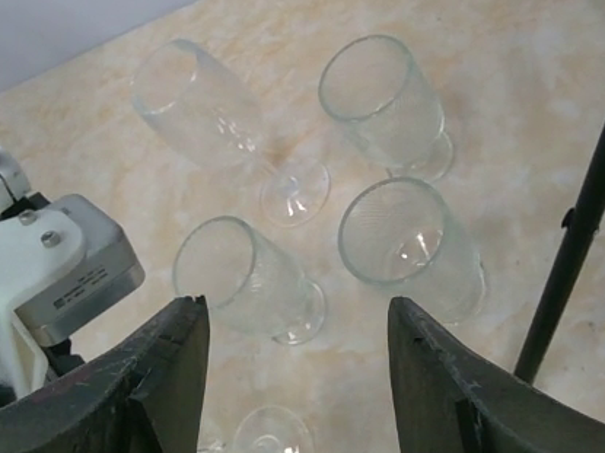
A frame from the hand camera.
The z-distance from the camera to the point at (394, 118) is 41.3 cm.
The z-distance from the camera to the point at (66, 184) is 71.9 cm.
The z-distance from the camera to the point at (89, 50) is 80.7 cm.
